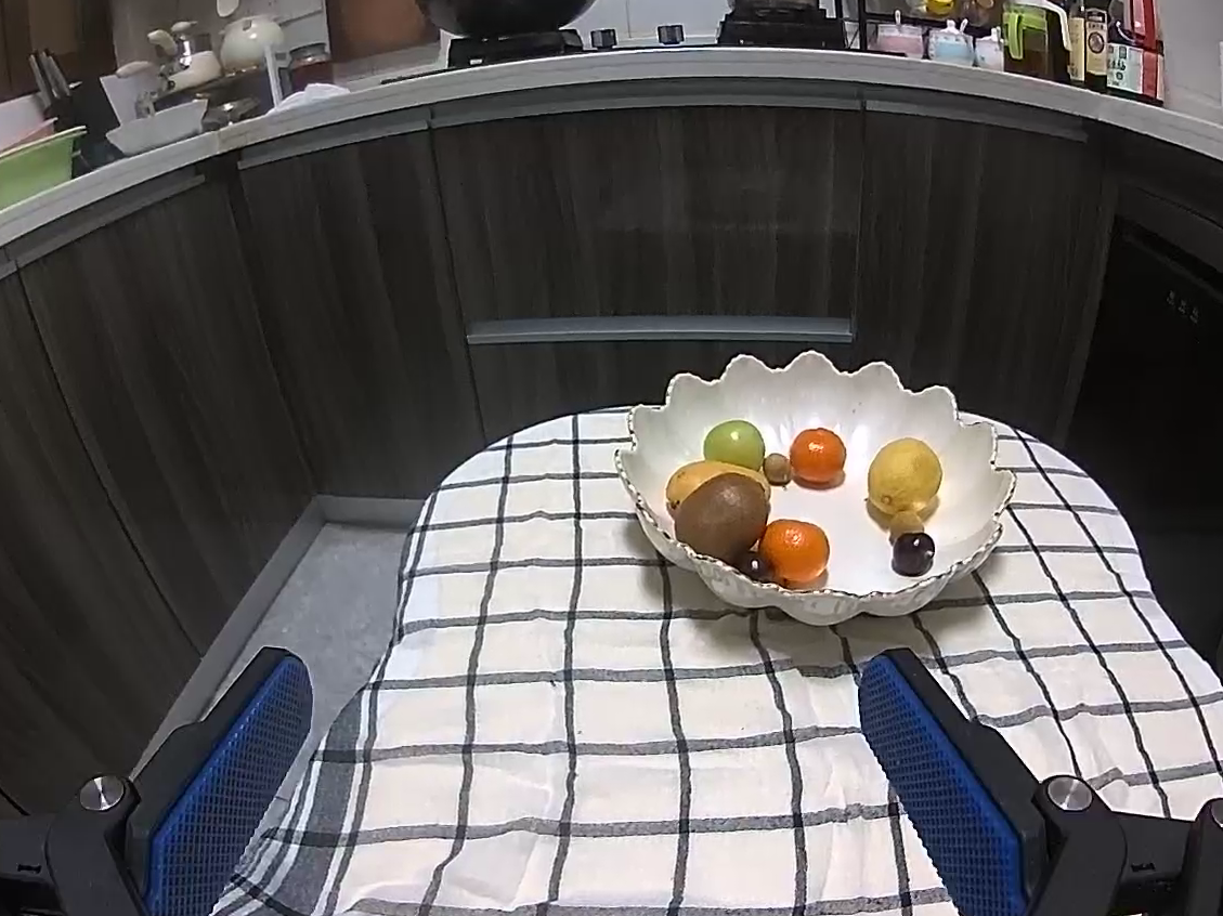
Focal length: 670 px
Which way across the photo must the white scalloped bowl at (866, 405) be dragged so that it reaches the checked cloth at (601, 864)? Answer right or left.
left
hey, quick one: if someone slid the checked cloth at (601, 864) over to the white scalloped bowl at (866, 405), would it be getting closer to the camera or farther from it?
farther
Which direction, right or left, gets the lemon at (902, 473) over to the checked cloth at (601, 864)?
left
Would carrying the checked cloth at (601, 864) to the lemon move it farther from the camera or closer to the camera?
farther
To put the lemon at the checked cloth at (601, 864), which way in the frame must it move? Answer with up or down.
down
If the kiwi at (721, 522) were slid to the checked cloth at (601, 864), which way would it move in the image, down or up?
down
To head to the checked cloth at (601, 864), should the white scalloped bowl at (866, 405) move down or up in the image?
down
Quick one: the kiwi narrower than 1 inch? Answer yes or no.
no
